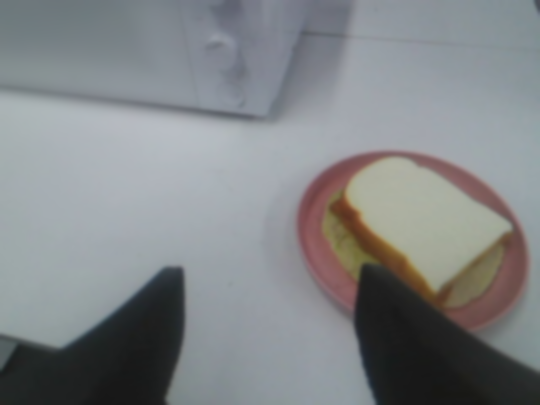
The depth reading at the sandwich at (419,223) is 37.4 centimeters.
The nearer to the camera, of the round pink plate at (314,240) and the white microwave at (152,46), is the round pink plate.
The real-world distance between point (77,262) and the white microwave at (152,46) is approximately 25.8 centimeters.
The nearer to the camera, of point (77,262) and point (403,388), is point (403,388).
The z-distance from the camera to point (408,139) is 52.8 centimeters.
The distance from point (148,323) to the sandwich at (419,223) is 32.7 centimeters.
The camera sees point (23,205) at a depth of 47.4 centimeters.
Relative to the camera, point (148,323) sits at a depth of 8.8 centimeters.
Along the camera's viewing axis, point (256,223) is 44.7 centimeters out.
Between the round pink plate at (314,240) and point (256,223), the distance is 6.9 centimeters.
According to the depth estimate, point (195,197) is 47.3 centimeters from the camera.
